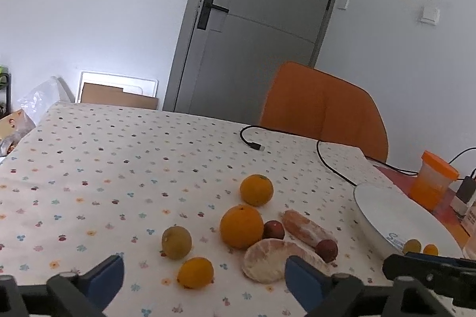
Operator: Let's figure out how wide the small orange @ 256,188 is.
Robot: around 3.9 cm
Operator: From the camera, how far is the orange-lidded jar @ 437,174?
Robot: around 48.2 cm
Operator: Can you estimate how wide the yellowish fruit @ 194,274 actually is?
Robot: around 2.7 cm
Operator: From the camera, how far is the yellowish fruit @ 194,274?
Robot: around 21.6 cm
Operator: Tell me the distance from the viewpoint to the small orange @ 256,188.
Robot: around 33.6 cm
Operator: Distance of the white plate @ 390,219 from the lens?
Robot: around 39.3 cm
